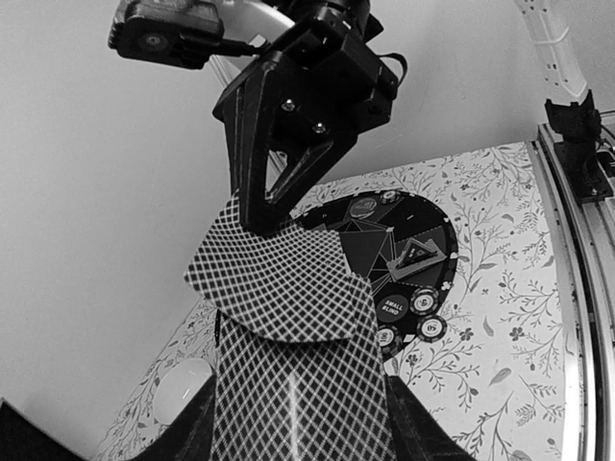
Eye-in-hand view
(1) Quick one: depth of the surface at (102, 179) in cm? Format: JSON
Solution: {"answer_cm": 57.2}
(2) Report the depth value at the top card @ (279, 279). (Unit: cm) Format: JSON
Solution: {"answer_cm": 12.1}
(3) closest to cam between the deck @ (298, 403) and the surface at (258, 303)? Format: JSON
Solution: {"answer": "deck @ (298, 403)"}
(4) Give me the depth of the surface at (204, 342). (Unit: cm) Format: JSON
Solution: {"answer_cm": 58.5}
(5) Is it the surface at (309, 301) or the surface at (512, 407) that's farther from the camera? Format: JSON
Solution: {"answer": "surface at (512, 407)"}
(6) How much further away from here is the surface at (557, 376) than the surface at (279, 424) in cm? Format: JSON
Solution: {"answer_cm": 16.3}
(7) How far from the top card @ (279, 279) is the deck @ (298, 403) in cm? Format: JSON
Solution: {"answer_cm": 4.9}
